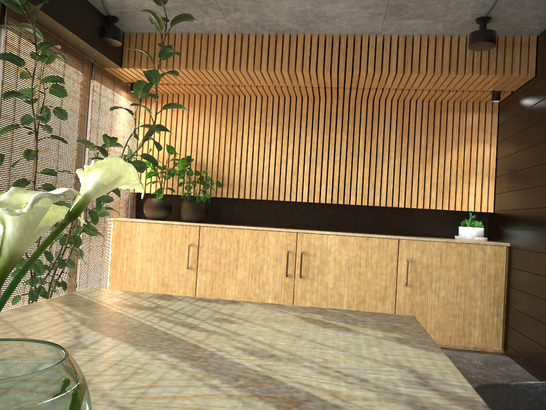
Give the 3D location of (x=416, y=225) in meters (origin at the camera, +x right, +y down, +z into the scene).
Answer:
(1.95, 0.27, 6.41)

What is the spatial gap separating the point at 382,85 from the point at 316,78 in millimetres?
789

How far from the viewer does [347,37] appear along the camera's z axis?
17.7 feet

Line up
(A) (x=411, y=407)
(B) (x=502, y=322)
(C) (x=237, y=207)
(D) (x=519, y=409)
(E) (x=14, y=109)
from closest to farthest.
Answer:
(A) (x=411, y=407), (D) (x=519, y=409), (E) (x=14, y=109), (B) (x=502, y=322), (C) (x=237, y=207)

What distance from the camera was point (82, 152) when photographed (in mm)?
5355

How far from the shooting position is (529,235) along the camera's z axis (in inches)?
194

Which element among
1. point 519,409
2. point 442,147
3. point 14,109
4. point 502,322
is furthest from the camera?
point 442,147

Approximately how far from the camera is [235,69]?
5446 millimetres

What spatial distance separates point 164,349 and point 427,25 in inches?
179

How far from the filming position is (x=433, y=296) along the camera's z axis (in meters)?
5.58

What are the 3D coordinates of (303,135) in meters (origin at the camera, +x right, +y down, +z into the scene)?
(0.41, -0.95, 6.46)

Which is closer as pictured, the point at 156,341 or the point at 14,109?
the point at 156,341

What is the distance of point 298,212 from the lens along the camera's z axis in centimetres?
663

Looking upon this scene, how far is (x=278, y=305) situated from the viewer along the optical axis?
100 inches

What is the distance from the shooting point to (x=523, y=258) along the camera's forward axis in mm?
5063

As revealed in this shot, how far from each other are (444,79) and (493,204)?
1844 mm

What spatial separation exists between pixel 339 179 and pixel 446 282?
1.97m

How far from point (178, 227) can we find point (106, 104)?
5.77 ft

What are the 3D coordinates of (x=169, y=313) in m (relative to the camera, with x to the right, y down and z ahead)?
(-0.48, 0.50, 2.18)

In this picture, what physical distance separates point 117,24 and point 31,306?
165 inches

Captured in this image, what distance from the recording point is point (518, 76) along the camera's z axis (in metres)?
5.10

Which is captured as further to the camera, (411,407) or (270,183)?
(270,183)
